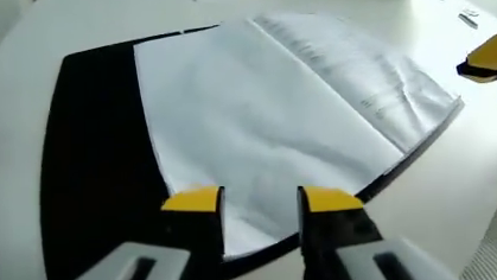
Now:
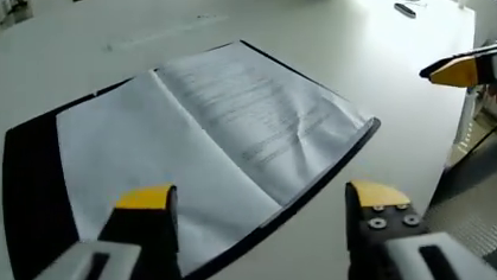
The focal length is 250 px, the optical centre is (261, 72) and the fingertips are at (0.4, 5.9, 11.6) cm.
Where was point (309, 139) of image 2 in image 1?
[415, 100]
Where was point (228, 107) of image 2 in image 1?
[337, 60]
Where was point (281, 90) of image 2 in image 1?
[382, 57]
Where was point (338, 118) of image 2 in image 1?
[435, 88]
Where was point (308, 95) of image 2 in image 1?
[407, 66]
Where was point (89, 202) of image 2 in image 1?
[176, 132]
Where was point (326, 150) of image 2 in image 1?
[431, 112]
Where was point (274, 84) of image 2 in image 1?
[375, 51]
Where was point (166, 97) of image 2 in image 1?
[271, 43]
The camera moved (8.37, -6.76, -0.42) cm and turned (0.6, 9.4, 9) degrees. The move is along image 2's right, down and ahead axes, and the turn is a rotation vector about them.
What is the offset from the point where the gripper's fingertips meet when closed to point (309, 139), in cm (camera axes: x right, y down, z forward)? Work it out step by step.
Same point in image 1: (415, 100)
Lens distortion: too large to triangulate
Depth by eye ≈ 27.9 cm
Right of the camera ≈ 5.6 cm
Down from the camera ≈ 7.7 cm
Offset = (right, down, depth) − fingertips = (5.6, 7.7, 27.9) − (0.4, 5.9, 11.6) = (5.2, 1.8, 16.3) cm
Would closing now pinch that exact spot? no
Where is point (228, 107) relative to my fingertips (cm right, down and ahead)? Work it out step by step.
Same point in image 1: (337, 60)
Lens distortion: small
Without the rotation = (337, 60) rotated by (-0.6, -9.4, -9) degrees = (292, 55)
Parallax in x = 292 − 228 = 64 px
Pixels from centre = 292 − 261 = 31 px
Depth = (focal length × move right − pixels from centre × move ahead) ÷ parallax = (250 × 8.37 − 31 × (-0.42)) ÷ 64 = (2092.5 − (-13.02)) ÷ 64 = 2105.52 ÷ 64 = 32.9 cm
Right of the camera = (x − centre x) × depth ÷ focal length = (228 − 261) × 32.9 ÷ 250 = -4.3 cm
Down from the camera = (y − centre y) × depth ÷ focal length = (107 − 72) × 32.9 ÷ 250 = 4.6 cm
Offset = (right, down, depth) − fingertips = (-4.3, 4.6, 32.9) − (0.4, 5.9, 11.6) = (-4.7, -1.3, 21.3) cm
Would closing now pinch that exact spot? no
